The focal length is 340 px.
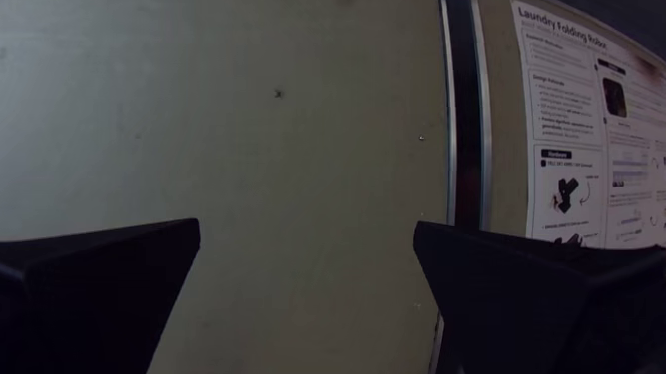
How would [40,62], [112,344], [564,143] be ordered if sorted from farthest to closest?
[564,143] → [40,62] → [112,344]

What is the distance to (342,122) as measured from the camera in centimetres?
68.0

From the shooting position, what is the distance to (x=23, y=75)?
560 millimetres

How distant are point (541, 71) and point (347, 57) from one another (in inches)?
20.56

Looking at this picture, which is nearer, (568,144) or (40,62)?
(40,62)

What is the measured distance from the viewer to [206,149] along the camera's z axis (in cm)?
63.7

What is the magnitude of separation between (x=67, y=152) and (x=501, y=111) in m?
0.986

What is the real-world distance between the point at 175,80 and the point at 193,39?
0.325 feet

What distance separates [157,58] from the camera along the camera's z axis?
24.56 inches

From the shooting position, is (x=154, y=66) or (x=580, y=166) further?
(x=580, y=166)

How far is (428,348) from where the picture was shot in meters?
0.695

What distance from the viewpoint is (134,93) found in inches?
24.19

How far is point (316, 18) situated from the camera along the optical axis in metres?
0.680

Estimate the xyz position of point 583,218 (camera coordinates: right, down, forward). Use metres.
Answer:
(0.677, 0.111, 0.747)

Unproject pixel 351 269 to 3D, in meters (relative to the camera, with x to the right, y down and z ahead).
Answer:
(0.039, 0.166, 0.673)

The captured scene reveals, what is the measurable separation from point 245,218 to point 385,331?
1.233ft

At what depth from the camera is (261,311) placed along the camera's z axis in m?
0.643

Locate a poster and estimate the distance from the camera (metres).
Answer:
(598, 114), 0.774 metres
